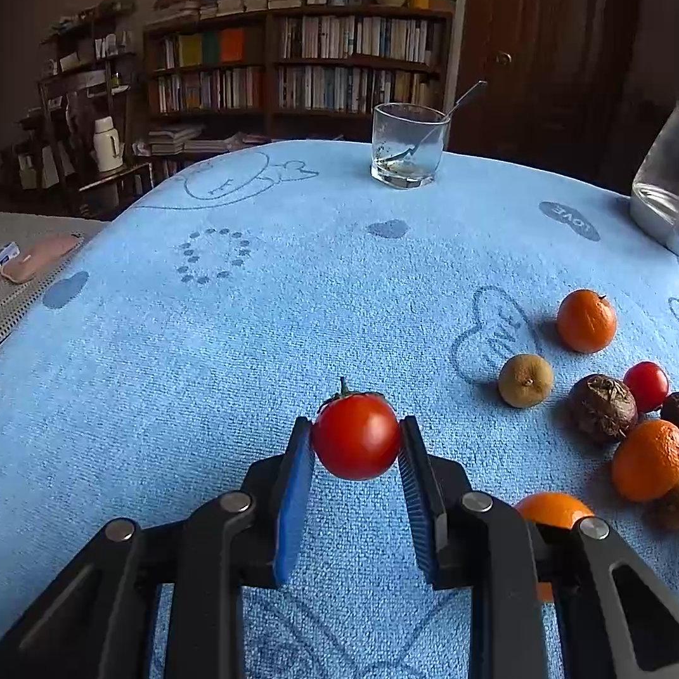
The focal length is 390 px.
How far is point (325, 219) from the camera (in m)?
0.292
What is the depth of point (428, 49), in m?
1.344
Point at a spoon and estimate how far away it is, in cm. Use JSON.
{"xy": [480, 85], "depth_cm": 29.2}
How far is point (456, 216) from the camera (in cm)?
31.7
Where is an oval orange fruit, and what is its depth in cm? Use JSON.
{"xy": [650, 460], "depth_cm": 12.2}
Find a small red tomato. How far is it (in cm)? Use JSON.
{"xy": [354, 435], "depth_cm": 10.7}
